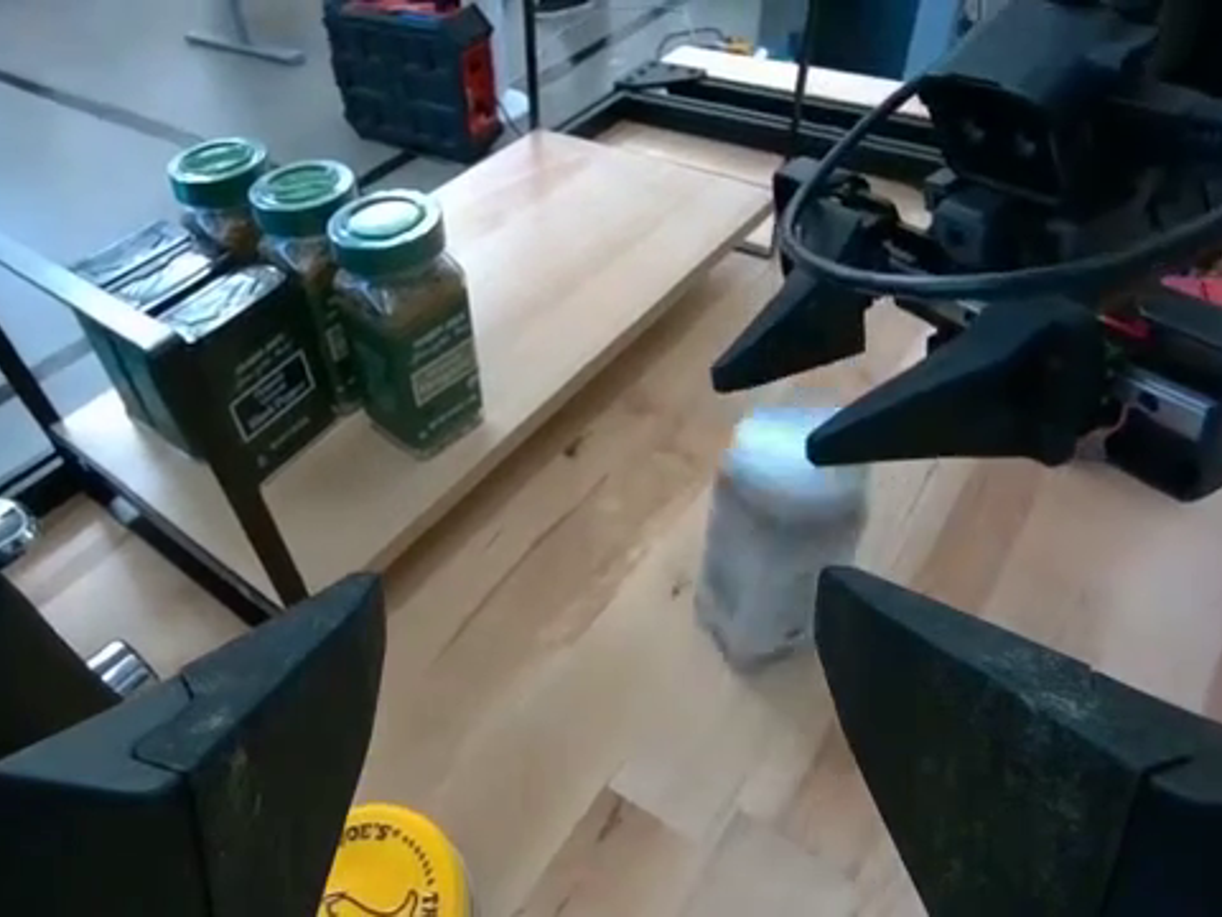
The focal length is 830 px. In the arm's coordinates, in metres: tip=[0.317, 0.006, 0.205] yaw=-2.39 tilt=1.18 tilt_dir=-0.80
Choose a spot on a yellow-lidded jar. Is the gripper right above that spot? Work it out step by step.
Yellow-lidded jar: at (383, 864)
Going straight down, the gripper lands: below the picture
Error right in the picture ≈ -0.047 m
Error up in the picture ≈ 0.011 m
Picture right, in the arm's axes = (cos(yaw), sin(yaw)) = (cos(-2.39), sin(-2.39)) = (-0.731, -0.683)
Picture up, in the arm's axes = (-sin(yaw), cos(yaw)) = (0.683, -0.731)
Move = error right × picture right + error up × picture up = -0.047 × (-0.731, -0.683) + 0.011 × (0.683, -0.731) = (0.042, 0.024) m
New position = tip + move = (0.317, 0.006) + (0.042, 0.024) = (0.359, 0.030) m
Length of the move = √(0.042² + 0.024²) = 0.048 m
Lined up (within 0.02 m)? 0.048 ≥ 0.02, so no
